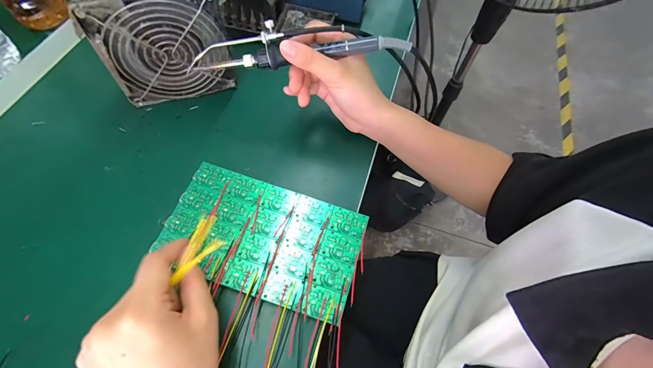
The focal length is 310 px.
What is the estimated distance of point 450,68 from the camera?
158.1 cm

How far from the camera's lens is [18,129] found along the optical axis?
12.97 inches

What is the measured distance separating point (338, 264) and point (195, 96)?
25.5cm

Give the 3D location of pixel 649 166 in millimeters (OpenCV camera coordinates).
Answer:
(211, -11, 207)

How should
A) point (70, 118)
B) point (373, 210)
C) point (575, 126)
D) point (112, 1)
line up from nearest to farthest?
1. point (112, 1)
2. point (70, 118)
3. point (373, 210)
4. point (575, 126)

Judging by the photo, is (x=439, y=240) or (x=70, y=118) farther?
(x=439, y=240)

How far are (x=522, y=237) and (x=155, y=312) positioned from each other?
30.1cm

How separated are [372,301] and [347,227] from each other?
6.51 inches

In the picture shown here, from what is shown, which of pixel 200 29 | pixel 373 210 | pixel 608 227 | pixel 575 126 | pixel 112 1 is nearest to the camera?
pixel 608 227

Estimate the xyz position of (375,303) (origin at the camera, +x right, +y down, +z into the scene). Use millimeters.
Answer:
(65, 158, 412)

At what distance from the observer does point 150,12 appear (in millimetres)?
278

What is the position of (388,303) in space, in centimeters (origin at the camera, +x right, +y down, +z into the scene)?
(8.3, 15.9, 41.7)

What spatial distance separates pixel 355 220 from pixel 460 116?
1.29 meters

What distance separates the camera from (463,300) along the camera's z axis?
352mm

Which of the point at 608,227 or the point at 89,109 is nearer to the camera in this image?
the point at 608,227

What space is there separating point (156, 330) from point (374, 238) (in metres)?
0.96

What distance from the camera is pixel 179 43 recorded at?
31.1 cm

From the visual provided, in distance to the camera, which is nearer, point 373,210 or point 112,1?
point 112,1

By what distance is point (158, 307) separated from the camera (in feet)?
0.61

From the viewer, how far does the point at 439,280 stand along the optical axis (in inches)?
16.74

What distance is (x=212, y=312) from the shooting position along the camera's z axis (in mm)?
219

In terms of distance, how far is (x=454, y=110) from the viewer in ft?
4.57

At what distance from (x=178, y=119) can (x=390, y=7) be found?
0.37 metres
